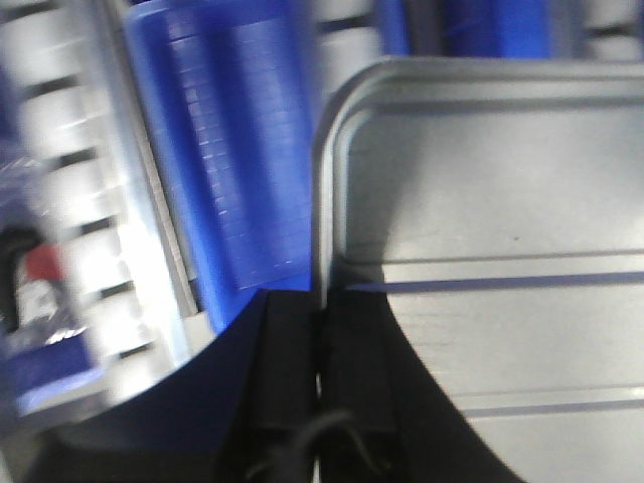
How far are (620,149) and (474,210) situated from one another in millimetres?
39

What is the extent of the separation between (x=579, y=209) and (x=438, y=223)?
0.038 metres

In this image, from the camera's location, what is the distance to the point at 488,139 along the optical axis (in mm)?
119

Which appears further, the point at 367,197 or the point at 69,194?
the point at 69,194

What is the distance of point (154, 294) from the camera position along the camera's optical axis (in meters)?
0.251

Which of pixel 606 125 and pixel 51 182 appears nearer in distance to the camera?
pixel 606 125

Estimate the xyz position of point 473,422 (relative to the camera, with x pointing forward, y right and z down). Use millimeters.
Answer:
(140, 46, 57)

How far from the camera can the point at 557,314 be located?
13.7 cm

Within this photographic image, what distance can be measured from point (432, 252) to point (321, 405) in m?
0.067

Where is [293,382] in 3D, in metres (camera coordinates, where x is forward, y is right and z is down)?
(0.082, -0.002, 0.027)

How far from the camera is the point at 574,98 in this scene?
0.117 m

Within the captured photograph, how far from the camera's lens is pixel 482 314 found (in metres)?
0.138

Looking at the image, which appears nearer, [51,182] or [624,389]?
[624,389]

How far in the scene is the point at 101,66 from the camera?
244mm

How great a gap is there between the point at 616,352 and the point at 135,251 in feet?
0.674

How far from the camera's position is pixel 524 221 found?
0.442 ft

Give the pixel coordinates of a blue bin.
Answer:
[222, 160]

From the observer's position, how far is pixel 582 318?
0.138 m
